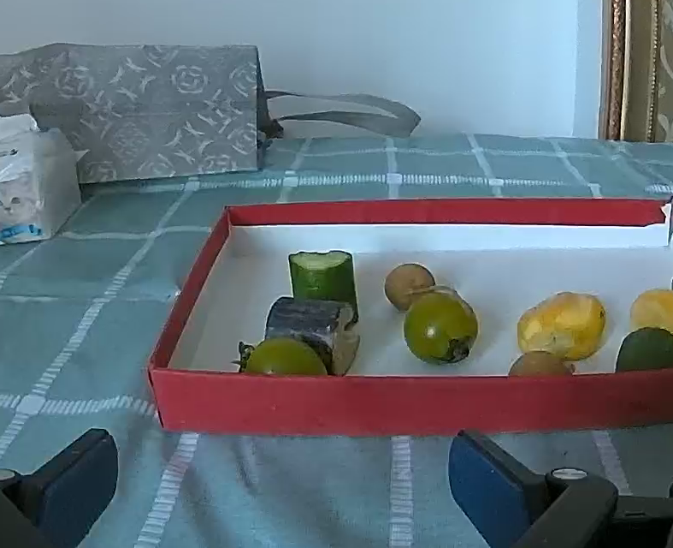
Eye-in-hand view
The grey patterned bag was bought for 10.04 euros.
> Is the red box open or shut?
The red box is open.
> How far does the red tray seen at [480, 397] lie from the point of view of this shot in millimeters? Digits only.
252
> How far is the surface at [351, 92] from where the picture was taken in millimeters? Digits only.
868
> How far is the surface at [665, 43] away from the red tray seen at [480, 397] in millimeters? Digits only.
698
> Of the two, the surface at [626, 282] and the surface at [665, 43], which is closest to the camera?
surface at [626, 282]
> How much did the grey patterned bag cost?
The grey patterned bag cost 10.04 euros.
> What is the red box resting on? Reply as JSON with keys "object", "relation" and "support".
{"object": "red box", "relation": "on", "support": "teal checked cloth"}
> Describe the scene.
A shallow red box with a white interior sits on a teal checked cloth, holding several green, yellow and brown fruit- or vegetable-like items. Behind it are a grey patterned bag and a white plastic packet, with a pale wall beyond. Two dark gripper fingers show at the bottom of the view.
